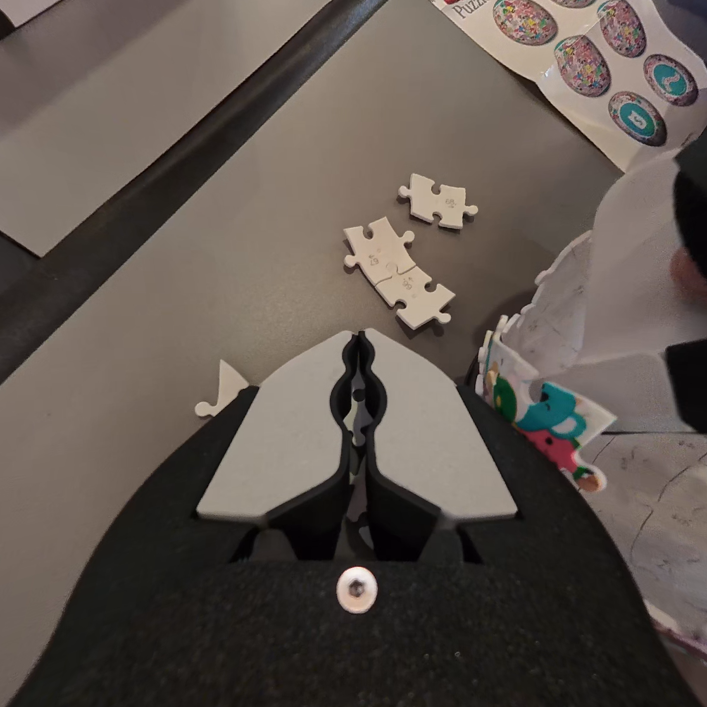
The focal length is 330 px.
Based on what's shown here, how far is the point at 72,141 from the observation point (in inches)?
6.00

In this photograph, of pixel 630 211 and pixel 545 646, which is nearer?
pixel 545 646

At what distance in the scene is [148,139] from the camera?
0.159m

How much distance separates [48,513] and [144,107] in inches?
7.00

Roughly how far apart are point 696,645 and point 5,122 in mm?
282

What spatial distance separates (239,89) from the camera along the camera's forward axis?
0.174m

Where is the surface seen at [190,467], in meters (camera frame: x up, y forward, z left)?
(-0.025, 0.072, 0.035)

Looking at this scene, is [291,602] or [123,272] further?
[123,272]

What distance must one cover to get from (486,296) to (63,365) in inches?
7.30

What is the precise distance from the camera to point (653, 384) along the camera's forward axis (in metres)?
0.060

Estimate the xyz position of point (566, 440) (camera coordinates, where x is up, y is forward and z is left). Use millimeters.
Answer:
(-18, 68, -44)

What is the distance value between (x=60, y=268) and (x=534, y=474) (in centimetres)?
18.1

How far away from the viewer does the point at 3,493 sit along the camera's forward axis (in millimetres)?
118

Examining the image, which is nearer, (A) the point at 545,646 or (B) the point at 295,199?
(A) the point at 545,646

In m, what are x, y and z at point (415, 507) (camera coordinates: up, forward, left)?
(-0.030, 0.064, -0.012)

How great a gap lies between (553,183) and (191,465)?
0.758 ft

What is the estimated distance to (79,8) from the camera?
0.555 feet

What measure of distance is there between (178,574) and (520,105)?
0.274 meters

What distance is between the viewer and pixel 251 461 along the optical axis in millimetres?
74

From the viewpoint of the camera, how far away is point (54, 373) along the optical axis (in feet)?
0.424

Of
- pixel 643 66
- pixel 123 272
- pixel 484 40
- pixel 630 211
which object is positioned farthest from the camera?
pixel 643 66

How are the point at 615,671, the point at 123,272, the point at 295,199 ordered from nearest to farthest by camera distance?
the point at 615,671, the point at 123,272, the point at 295,199

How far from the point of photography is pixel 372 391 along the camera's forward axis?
0.100 m
